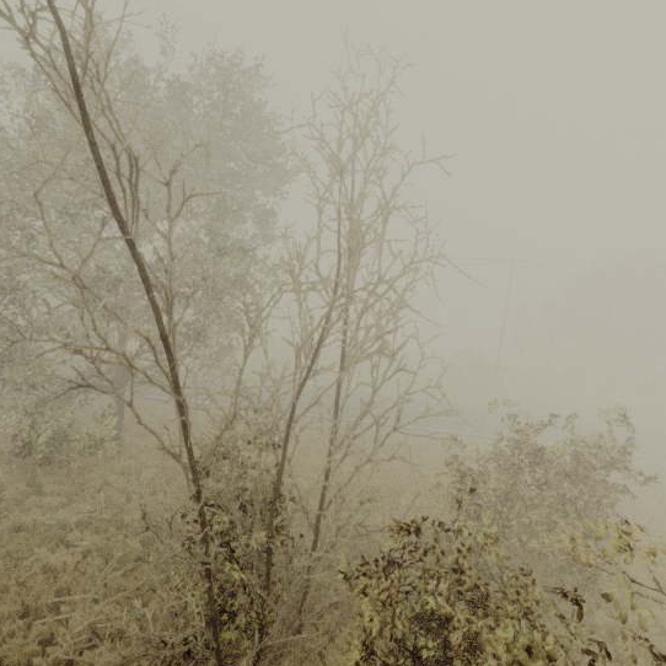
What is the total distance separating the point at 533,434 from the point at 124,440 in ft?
45.0

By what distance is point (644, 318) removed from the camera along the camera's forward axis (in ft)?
108

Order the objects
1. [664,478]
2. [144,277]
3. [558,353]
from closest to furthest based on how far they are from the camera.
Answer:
[144,277] < [664,478] < [558,353]

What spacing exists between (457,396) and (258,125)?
25424 mm

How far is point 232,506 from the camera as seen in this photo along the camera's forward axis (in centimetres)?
559

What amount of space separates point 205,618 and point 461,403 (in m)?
25.9

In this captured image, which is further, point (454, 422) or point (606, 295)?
point (606, 295)

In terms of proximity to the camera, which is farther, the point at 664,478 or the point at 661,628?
the point at 664,478

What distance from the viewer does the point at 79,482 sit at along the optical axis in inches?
490

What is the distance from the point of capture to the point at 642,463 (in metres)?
21.3

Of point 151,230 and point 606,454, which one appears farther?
point 151,230

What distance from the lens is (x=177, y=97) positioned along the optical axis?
38.0ft

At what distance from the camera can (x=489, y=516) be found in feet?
32.0

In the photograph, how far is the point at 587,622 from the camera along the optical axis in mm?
9321

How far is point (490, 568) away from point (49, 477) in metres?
13.2

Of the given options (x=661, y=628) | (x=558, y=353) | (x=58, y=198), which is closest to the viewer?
(x=661, y=628)

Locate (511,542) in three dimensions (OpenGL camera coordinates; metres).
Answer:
(4.64, -5.44, -10.04)

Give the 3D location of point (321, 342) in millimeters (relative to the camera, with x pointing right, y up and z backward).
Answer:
(-166, -143, -5831)

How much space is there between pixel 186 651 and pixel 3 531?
22.7 ft

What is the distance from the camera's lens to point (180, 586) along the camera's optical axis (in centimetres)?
702

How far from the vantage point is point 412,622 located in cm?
478

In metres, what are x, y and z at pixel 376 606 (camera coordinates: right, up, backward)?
(0.51, -3.15, -4.48)
